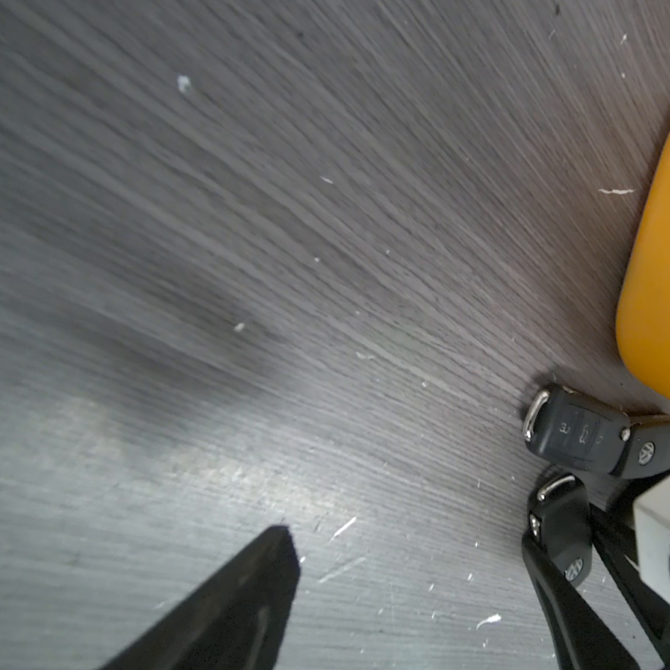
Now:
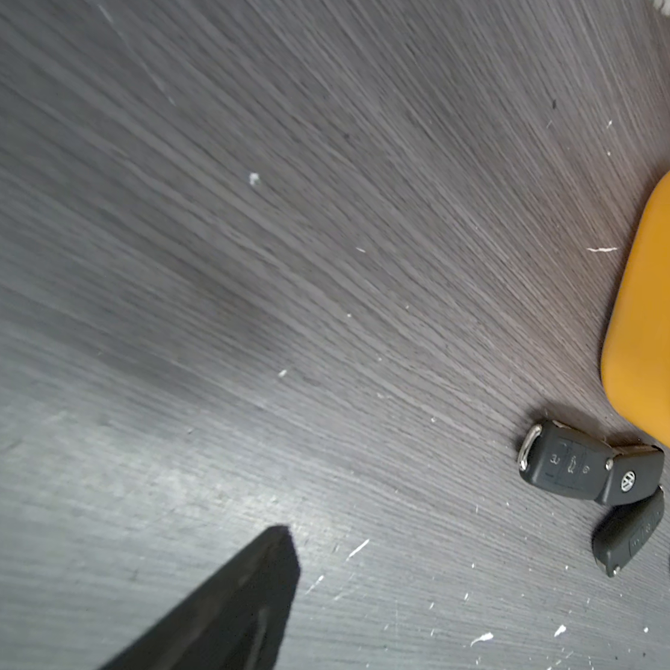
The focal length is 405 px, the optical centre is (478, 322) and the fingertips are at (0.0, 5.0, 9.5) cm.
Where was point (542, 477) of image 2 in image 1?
[551, 448]
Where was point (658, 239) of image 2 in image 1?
out of view
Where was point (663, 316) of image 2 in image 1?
out of view
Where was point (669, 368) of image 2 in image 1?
out of view
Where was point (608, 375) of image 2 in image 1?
[624, 336]
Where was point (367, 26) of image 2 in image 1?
out of view
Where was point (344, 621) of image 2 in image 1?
[332, 605]
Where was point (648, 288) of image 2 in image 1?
out of view
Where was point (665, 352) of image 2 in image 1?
out of view
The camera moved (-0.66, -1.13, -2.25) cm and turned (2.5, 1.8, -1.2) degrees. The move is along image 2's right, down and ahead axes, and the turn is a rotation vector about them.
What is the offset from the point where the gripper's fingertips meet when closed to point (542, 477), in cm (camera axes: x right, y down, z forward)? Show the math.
In image 1: (551, 448)
Lens distortion: small
With the camera's turn undone = (551, 448) rotated by (-2.5, -1.8, 1.2) degrees = (536, 468)
Shift in y = 468 - 477 = -9 px, too small to triangulate
Depth: about 20.4 cm
Right of the camera: about 3.2 cm
Down from the camera: about 7.3 cm
Offset = (right, down, depth) - fingertips = (3.2, 7.3, 20.4) - (0.0, 5.0, 9.5) = (3.2, 2.3, 10.9) cm
Between the fingers? no
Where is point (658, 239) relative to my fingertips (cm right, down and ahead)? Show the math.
In image 1: out of view, so can't triangulate
Depth: about 20.3 cm
Right of the camera: about 9.0 cm
Down from the camera: about -3.9 cm
Offset = (right, down, depth) - fingertips = (9.0, -3.9, 20.3) - (0.0, 5.0, 9.5) = (9.0, -8.9, 10.8) cm
Between the fingers? no
